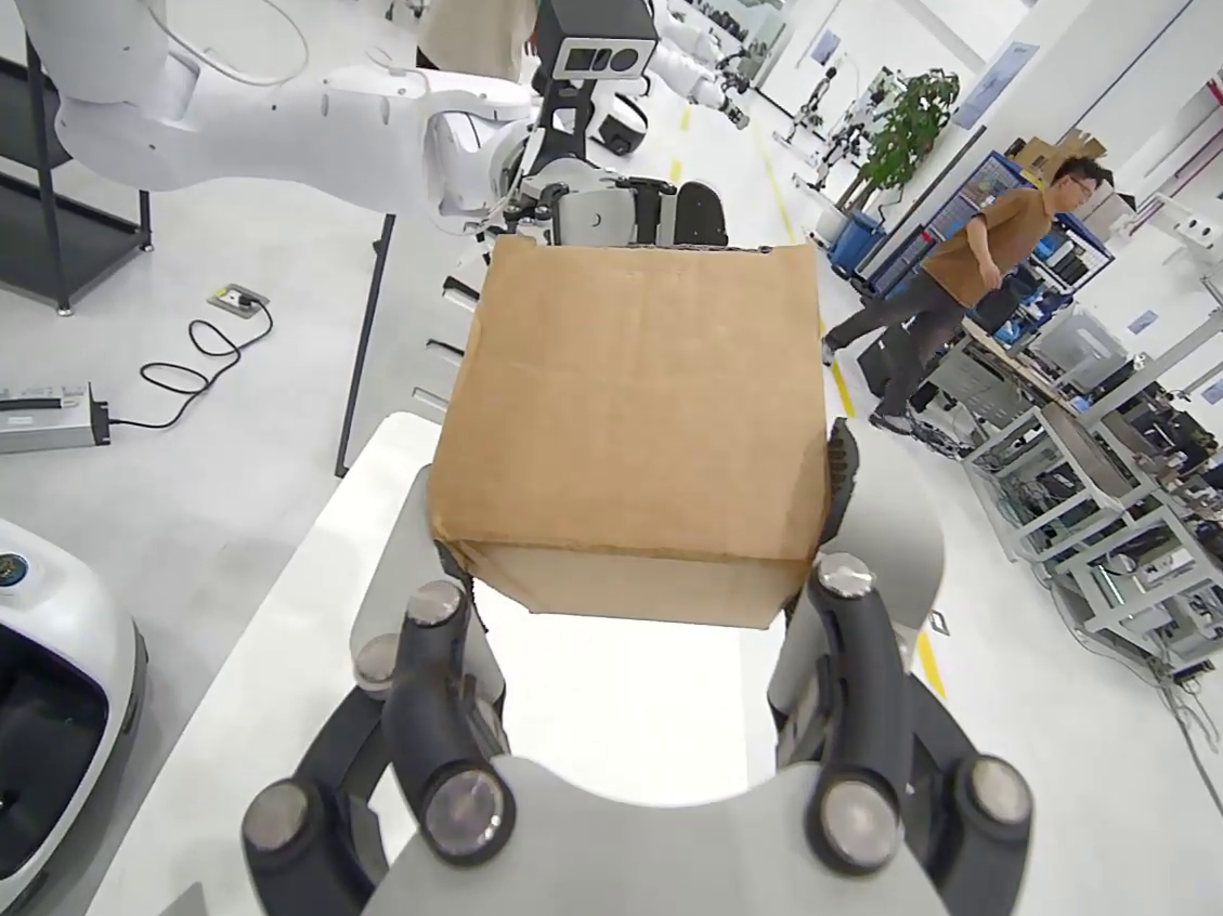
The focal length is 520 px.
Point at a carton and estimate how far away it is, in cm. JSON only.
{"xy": [634, 431], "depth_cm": 10.9}
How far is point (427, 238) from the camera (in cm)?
89.2
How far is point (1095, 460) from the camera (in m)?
2.972
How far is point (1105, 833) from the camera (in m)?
2.010
